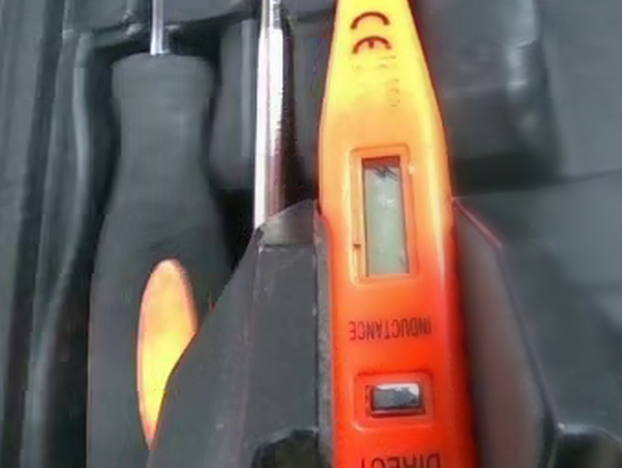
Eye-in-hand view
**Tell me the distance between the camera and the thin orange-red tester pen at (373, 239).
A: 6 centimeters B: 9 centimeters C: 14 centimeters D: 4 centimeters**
B: 9 centimeters

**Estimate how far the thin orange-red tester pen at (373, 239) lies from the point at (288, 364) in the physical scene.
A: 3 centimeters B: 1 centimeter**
A: 3 centimeters

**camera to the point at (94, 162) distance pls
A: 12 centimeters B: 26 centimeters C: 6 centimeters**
A: 12 centimeters

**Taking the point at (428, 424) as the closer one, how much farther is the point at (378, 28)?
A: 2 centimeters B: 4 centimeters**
A: 2 centimeters

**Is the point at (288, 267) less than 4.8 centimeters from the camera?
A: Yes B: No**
B: No

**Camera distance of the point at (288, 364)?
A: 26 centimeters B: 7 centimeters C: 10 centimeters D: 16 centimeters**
B: 7 centimeters

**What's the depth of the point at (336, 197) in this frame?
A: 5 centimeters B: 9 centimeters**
B: 9 centimeters

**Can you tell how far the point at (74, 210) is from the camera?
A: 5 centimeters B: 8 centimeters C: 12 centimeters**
C: 12 centimeters

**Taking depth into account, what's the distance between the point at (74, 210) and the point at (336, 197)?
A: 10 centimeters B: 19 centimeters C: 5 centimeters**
C: 5 centimeters

